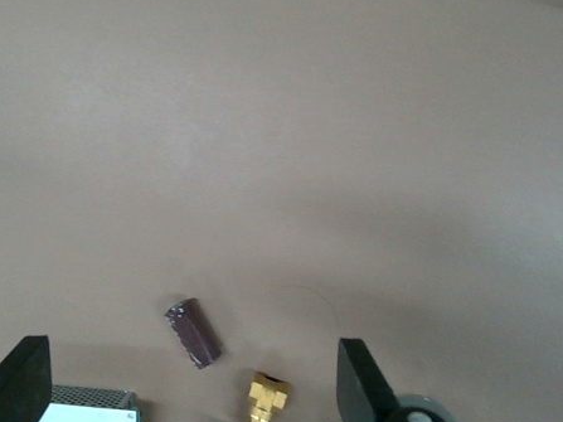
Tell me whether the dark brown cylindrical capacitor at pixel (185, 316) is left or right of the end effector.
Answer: left
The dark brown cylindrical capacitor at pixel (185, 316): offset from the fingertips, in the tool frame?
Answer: Left by 2.7 centimetres, down by 9.5 centimetres, forward by 29.6 centimetres.
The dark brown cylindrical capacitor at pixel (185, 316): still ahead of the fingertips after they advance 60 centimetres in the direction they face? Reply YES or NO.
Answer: NO.
